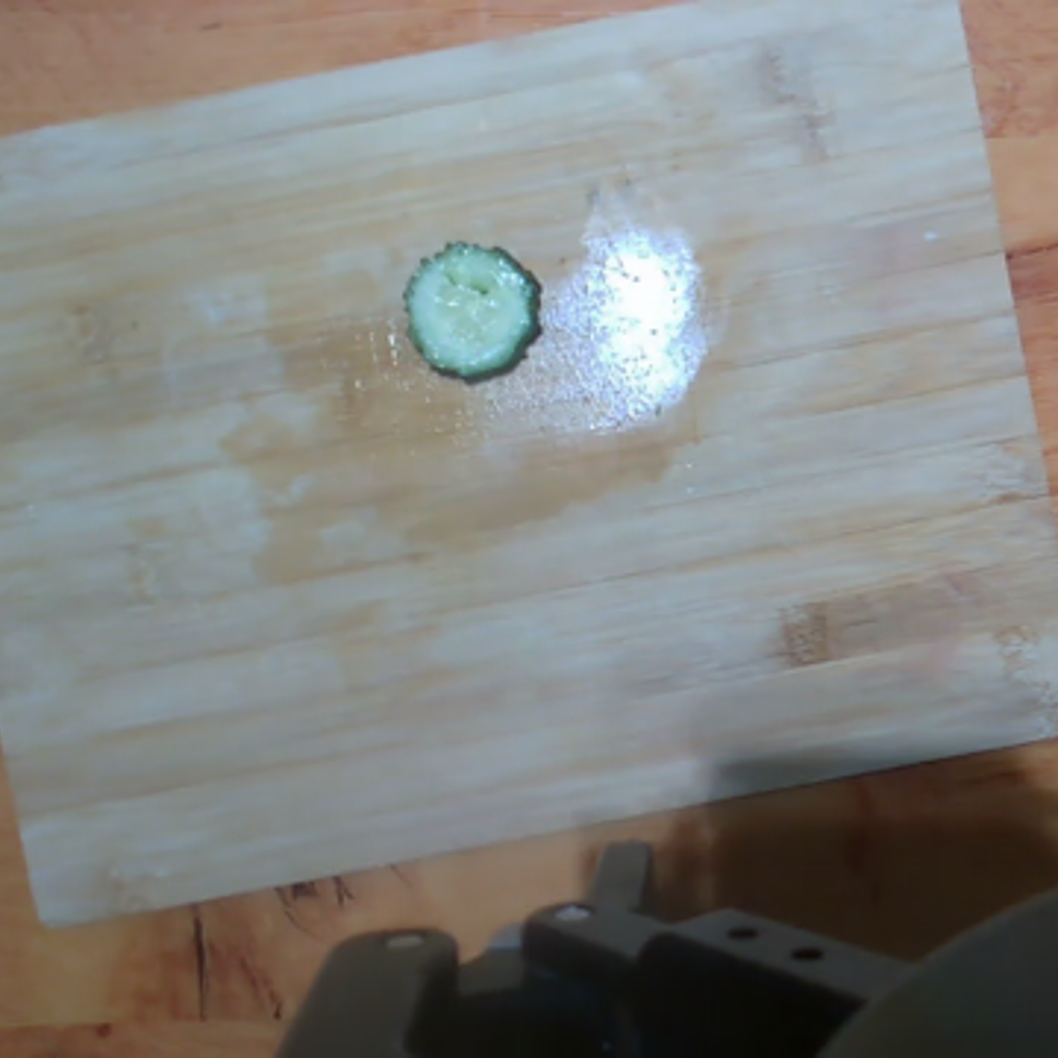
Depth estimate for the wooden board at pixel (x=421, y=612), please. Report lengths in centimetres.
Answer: ~41.1cm.
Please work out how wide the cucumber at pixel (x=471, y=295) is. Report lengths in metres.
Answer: ~0.039m.
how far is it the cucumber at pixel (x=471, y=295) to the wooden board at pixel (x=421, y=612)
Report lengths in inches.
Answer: ~3.9in.
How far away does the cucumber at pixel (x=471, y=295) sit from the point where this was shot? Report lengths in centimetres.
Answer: ~39.4cm.
